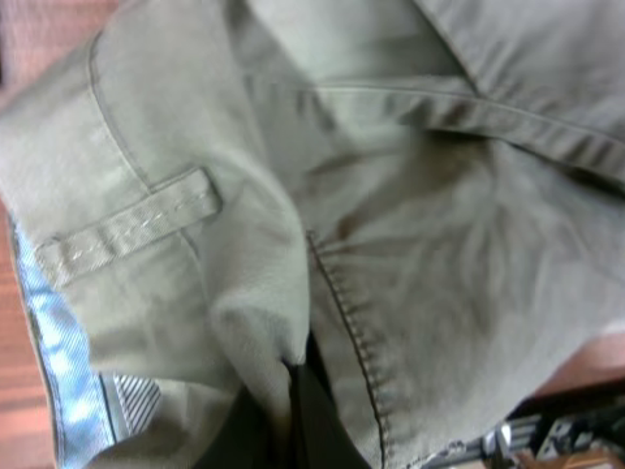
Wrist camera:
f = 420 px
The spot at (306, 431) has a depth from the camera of 6.4 cm.
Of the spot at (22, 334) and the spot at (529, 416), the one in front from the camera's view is the spot at (22, 334).
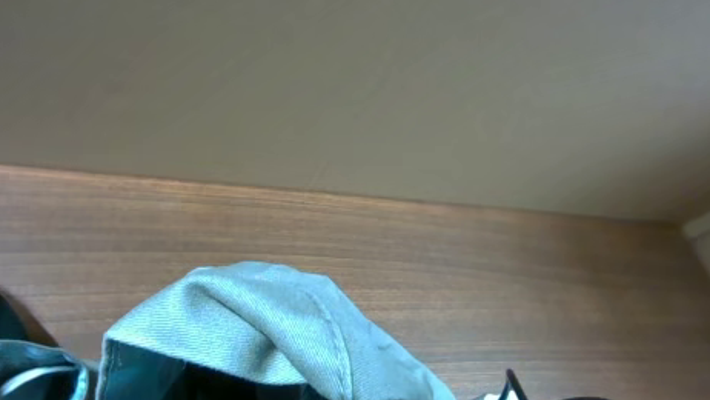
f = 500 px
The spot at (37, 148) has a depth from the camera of 50.2 cm.
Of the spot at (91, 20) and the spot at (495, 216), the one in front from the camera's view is the spot at (91, 20).
